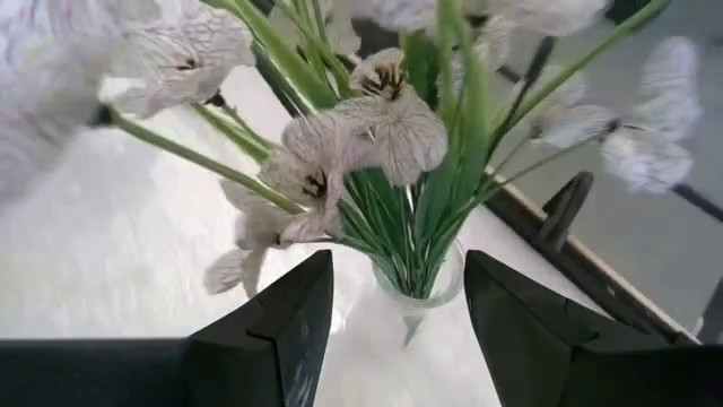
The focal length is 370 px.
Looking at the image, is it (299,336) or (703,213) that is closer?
(299,336)

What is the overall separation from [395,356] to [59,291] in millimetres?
262

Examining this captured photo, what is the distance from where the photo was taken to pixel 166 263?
29.5 cm

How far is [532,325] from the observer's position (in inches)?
2.69

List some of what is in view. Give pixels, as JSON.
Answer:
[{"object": "clear vase", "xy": [417, 296]}]

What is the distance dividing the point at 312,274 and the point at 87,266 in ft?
0.970

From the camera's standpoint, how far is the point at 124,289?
28.1cm

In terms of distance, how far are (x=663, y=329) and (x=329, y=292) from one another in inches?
12.88

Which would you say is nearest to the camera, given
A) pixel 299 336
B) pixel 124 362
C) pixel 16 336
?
pixel 124 362

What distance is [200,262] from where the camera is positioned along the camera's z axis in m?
0.297

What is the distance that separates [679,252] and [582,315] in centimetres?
168.2

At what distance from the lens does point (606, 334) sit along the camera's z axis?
60 millimetres

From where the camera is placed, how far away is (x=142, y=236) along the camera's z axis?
30.7 cm

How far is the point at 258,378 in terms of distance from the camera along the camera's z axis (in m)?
0.051

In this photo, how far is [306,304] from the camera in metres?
0.073

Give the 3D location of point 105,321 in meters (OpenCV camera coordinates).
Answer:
(-0.193, 0.086, 0.268)

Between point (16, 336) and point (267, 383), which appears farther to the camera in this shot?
point (16, 336)

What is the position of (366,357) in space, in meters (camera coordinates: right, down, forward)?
(0.001, 0.111, 0.266)
